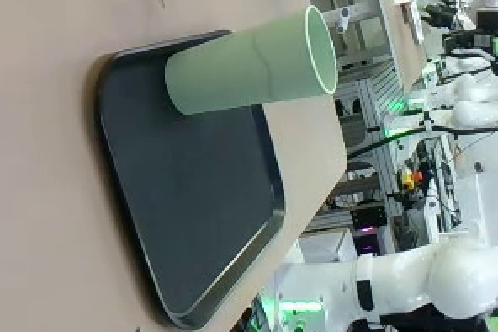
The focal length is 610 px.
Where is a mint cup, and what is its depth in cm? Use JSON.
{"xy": [275, 61], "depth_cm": 55.2}
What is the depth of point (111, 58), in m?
0.508
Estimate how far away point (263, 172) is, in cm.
79.6
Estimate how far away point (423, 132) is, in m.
2.497
